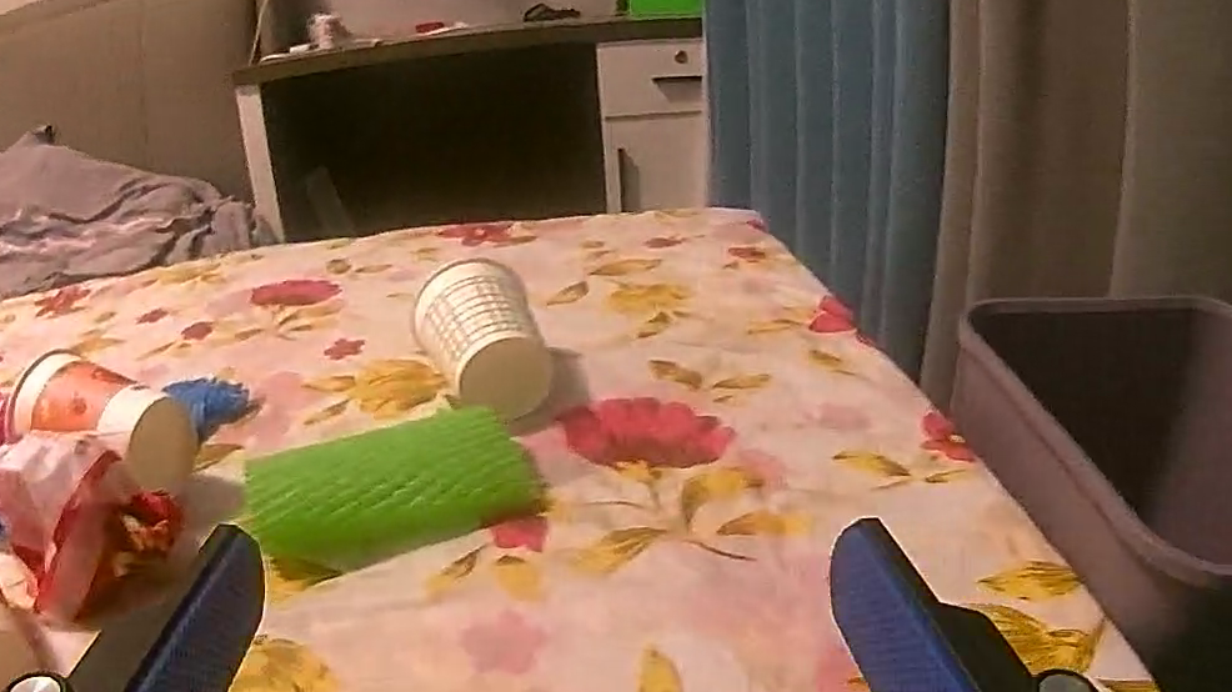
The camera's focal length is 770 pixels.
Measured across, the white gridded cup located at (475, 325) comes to 5.5 cm.
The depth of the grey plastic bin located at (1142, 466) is 40.1 cm.
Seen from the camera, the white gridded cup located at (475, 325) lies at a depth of 38.6 cm.
